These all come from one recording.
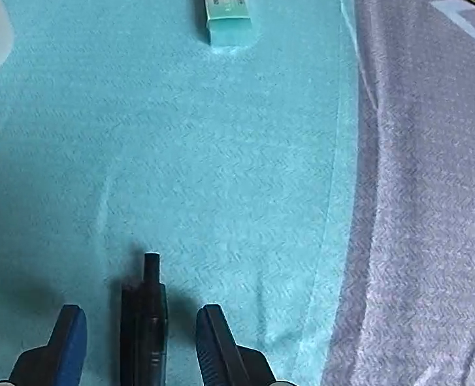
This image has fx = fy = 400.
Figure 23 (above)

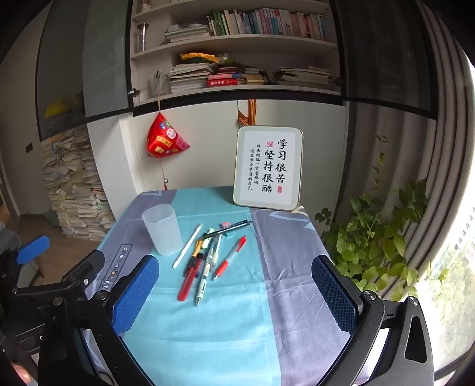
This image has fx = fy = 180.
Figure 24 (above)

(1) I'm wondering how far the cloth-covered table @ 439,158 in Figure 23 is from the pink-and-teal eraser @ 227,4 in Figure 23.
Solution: 115 millimetres
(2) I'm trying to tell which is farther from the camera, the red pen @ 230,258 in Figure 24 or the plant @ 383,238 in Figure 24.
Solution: the plant
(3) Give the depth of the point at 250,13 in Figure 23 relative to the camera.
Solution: 183 millimetres
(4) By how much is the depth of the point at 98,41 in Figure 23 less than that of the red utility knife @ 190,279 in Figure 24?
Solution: 144 millimetres
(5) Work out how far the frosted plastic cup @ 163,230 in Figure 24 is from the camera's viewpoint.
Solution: 350 millimetres
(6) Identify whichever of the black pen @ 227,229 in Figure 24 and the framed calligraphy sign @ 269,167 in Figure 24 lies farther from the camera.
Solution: the framed calligraphy sign
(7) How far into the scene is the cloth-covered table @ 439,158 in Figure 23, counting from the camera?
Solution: 158 millimetres
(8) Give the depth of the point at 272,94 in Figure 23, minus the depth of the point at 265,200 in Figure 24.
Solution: -353 millimetres
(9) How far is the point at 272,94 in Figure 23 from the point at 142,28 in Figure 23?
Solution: 71 millimetres
